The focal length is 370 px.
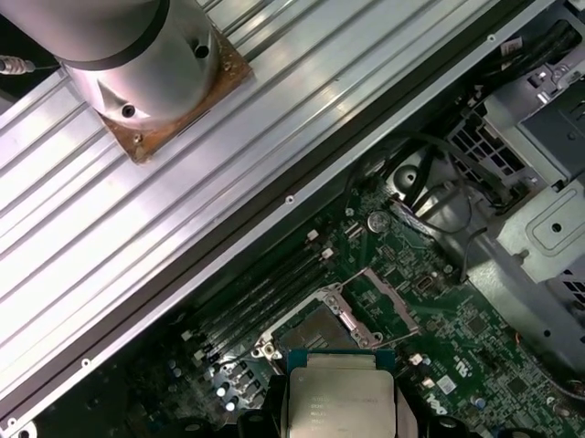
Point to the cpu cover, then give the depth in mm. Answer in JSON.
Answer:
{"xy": [392, 299], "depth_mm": 323}

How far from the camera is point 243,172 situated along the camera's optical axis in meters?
0.37

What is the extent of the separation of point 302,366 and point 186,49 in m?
0.30

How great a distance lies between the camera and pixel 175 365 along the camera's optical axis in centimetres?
32.7

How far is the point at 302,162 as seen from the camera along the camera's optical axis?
19.3cm

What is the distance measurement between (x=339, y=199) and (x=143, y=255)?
20.2 centimetres

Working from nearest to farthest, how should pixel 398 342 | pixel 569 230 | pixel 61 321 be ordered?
pixel 569 230
pixel 398 342
pixel 61 321

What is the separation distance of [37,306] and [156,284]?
0.26 metres

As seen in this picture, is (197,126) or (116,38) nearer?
(116,38)

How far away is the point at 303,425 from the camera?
14.8 centimetres

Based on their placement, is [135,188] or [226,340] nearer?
[226,340]

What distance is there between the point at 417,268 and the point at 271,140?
0.19 m

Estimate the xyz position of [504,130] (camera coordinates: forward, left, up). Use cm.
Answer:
(25.5, -14.9, 6.6)

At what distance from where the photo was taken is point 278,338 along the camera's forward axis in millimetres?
325

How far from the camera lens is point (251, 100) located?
0.38m

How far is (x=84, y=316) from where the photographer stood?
0.36 meters

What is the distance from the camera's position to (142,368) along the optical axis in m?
0.34

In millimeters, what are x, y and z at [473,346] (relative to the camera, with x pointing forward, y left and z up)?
(313, -157, -107)
